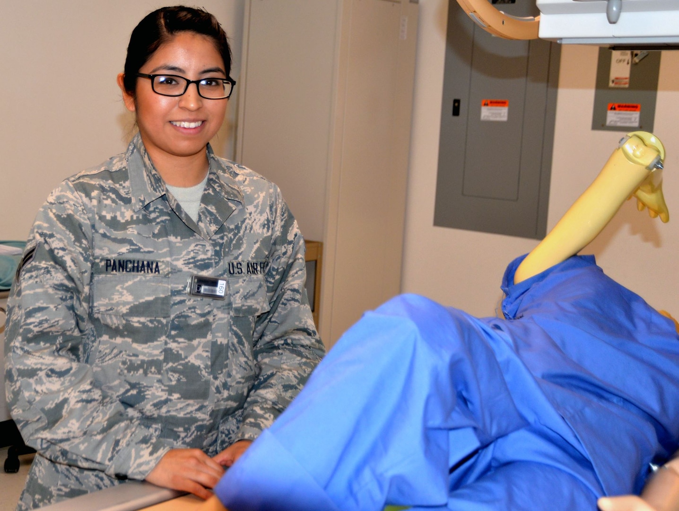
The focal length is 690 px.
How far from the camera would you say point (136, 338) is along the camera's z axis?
132 centimetres

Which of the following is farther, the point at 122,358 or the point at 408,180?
the point at 408,180

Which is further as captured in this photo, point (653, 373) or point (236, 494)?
point (653, 373)

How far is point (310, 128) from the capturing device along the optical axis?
3.51 metres

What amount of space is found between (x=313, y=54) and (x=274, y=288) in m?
2.24

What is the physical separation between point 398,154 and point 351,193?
47 cm

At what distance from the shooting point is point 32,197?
3.15 m

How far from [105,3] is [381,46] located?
4.54 feet

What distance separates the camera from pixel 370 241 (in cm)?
374

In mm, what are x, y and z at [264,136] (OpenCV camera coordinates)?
(-407, -643, 3723)

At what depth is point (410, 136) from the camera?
13.0 feet

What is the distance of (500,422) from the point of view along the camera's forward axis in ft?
2.66

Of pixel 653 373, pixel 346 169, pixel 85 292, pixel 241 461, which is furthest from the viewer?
pixel 346 169

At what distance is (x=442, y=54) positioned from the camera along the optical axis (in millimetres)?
3809

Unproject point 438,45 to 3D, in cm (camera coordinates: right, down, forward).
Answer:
(55, -117, 382)

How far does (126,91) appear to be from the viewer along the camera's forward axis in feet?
4.80

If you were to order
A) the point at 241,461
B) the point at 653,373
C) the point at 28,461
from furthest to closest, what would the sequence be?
1. the point at 28,461
2. the point at 653,373
3. the point at 241,461

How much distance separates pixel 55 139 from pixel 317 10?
1.42 metres

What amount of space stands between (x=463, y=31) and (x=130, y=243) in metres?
2.86

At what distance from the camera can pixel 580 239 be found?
138 cm

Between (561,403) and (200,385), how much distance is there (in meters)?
0.74

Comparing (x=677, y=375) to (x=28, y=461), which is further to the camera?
(x=28, y=461)

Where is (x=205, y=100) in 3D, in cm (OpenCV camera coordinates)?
(-28, -32, 141)
